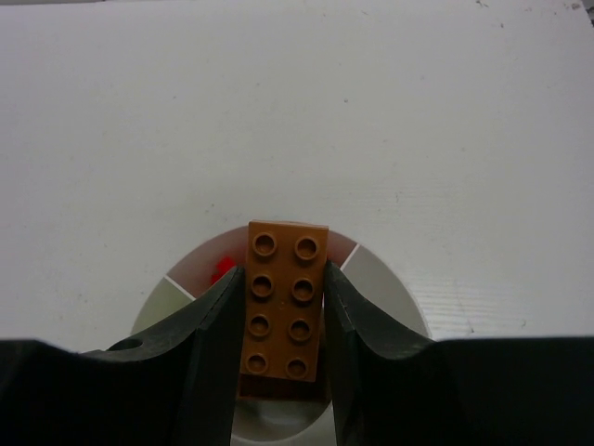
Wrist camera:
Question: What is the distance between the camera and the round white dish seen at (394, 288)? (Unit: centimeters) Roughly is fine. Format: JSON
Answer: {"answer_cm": 18}

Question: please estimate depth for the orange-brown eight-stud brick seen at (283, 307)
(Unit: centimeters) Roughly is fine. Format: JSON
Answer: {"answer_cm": 14}

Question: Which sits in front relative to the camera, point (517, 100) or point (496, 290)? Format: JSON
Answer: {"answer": "point (496, 290)"}

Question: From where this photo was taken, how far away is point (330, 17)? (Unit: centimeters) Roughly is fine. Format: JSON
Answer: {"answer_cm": 42}

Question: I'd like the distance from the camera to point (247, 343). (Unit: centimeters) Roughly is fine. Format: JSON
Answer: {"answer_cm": 14}

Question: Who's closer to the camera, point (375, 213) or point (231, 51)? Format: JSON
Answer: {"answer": "point (375, 213)"}

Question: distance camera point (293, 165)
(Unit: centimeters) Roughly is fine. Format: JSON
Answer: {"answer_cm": 33}

